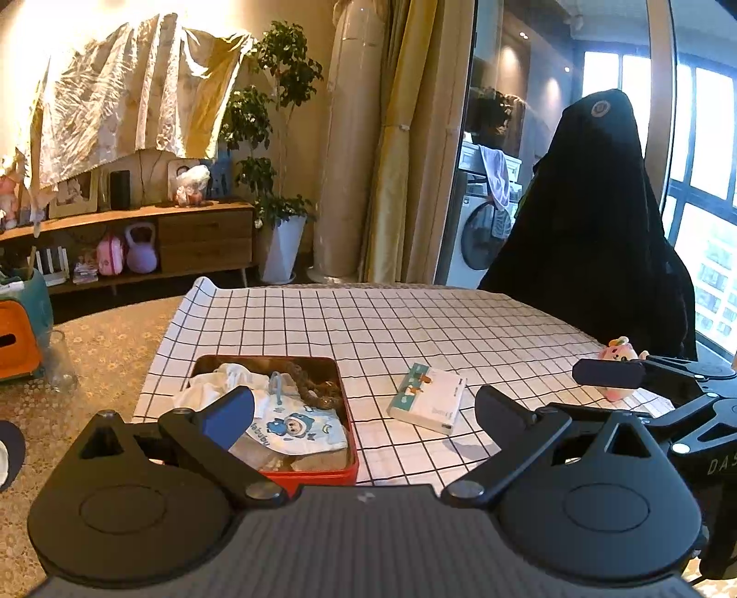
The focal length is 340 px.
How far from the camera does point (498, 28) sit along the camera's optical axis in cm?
189.4

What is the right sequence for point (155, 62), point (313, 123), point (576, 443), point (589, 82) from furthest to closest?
point (589, 82)
point (313, 123)
point (155, 62)
point (576, 443)

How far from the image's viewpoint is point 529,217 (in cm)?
97.9

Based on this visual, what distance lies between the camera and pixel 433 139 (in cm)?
166.2

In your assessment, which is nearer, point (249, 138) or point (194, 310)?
point (194, 310)

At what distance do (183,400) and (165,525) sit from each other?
0.335 m

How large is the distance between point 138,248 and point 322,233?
1048 mm

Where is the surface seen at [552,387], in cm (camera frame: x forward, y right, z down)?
(52.9, 32.7, 14.1)

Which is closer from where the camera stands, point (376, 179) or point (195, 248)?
point (195, 248)

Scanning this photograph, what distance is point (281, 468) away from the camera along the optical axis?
0.948 ft

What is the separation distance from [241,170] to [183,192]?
37.8 centimetres

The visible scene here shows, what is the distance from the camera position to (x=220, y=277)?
1.833 m

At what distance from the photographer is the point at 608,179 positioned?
762 millimetres

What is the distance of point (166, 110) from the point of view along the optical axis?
1364 mm

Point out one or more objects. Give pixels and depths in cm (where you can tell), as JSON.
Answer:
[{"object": "pink plush toy", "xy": [619, 356]}, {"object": "shallow tin", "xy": [351, 427]}, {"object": "small teal-and-white tissue pack", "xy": [429, 398], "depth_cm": 44.9}, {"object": "white cloth", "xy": [217, 384], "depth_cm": 35.4}, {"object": "checked tablecloth", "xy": [415, 322], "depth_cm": 70.4}, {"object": "blue cartoon bear", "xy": [295, 425], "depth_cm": 32.6}]

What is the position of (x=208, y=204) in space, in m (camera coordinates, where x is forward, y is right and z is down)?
(1.666, -0.843, -0.551)

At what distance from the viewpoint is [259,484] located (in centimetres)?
6.0

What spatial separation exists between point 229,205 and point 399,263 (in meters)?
1.000
